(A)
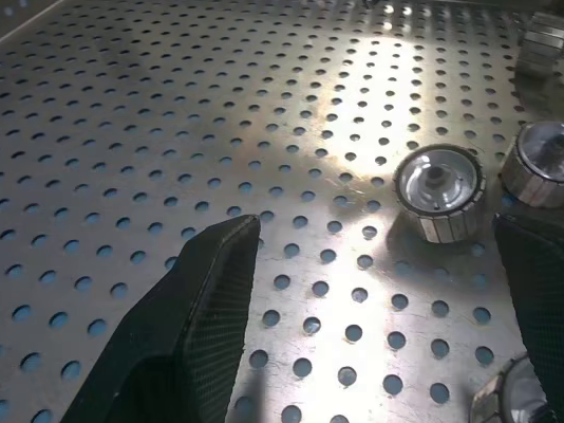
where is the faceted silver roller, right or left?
right

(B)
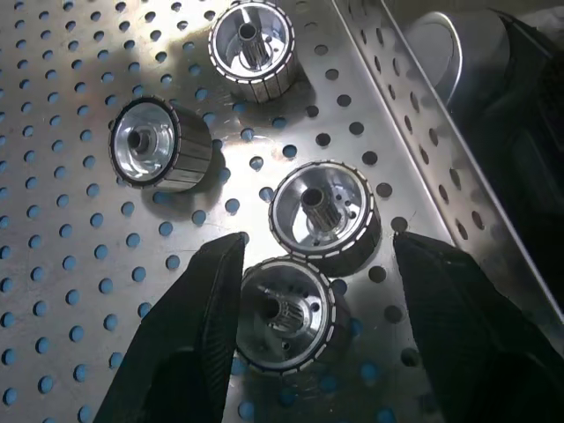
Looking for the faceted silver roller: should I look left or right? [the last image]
left

